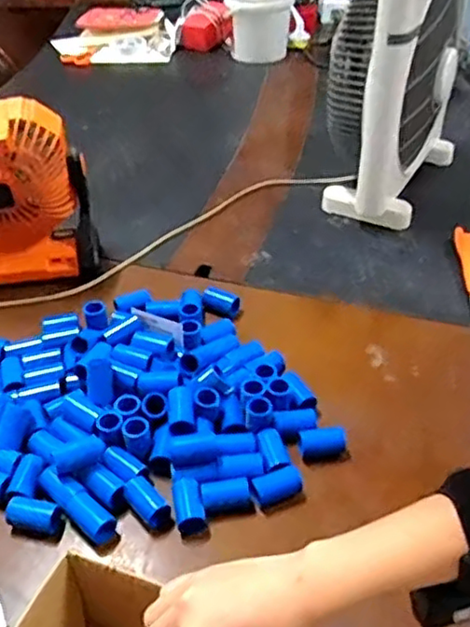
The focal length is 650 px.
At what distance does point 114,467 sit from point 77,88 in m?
1.202

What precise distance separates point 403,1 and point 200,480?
596 mm

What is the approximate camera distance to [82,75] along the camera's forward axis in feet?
5.183

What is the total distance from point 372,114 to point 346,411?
1.380 ft

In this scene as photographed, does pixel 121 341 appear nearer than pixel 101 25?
Yes

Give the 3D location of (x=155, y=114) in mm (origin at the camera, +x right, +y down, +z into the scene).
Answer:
(-151, -374, 1229)

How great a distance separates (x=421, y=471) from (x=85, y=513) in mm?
356

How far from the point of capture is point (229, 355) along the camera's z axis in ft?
2.462

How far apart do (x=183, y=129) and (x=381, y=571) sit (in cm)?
103.5

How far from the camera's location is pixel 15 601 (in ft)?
1.786

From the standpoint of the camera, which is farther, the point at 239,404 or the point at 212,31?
the point at 212,31

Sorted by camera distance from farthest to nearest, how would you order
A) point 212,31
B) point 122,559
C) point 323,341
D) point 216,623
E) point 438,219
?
point 212,31, point 438,219, point 323,341, point 122,559, point 216,623

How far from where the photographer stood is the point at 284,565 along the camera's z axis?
39.3cm

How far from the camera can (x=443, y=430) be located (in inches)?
28.18

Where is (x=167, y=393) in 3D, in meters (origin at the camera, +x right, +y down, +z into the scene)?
(-0.070, 0.083, 0.668)

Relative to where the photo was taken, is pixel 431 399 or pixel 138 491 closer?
pixel 138 491

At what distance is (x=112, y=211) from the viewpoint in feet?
3.532

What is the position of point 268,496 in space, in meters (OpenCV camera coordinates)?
(0.031, 0.173, 0.612)

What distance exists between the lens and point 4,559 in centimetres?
57.5

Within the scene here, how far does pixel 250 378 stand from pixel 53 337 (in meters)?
0.248

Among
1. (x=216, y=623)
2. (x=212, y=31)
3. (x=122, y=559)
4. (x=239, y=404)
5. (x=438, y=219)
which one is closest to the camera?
(x=216, y=623)

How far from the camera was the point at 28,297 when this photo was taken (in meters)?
0.881

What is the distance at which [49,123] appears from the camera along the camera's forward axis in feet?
2.539
